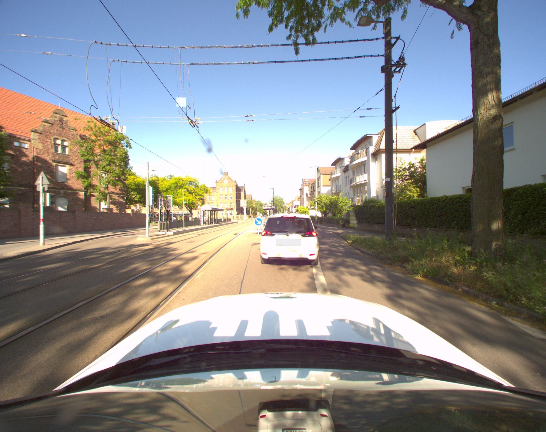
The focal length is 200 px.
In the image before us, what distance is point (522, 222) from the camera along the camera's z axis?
6620mm

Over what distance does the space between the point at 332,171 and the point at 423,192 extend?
21554 millimetres

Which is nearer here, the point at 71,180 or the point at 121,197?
the point at 71,180

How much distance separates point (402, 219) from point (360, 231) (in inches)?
180

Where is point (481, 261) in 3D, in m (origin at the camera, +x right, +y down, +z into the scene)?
(4.49, 1.01, 4.48)

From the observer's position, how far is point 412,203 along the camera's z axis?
1157cm

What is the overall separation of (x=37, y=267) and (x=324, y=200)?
94.5 feet

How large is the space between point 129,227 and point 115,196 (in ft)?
41.2

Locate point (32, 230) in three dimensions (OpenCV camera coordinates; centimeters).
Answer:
(-1906, 118, 1597)

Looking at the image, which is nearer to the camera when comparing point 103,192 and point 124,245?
point 124,245

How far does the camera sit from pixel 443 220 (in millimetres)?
9595

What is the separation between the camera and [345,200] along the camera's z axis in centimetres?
2827

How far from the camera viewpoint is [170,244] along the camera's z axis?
39.1 feet

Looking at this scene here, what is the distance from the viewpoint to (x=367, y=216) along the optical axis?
16.8m

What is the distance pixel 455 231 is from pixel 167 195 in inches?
2288

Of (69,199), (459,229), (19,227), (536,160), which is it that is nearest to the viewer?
(459,229)

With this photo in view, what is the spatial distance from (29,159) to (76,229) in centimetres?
1896

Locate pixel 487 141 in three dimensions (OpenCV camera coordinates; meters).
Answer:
(4.64, -1.60, 4.50)

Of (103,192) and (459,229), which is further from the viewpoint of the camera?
(103,192)

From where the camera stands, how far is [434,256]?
5463 mm

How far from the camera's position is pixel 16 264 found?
7.23 meters

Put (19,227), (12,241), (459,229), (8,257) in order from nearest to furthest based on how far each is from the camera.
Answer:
(459,229), (8,257), (12,241), (19,227)

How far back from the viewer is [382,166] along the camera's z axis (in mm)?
23455
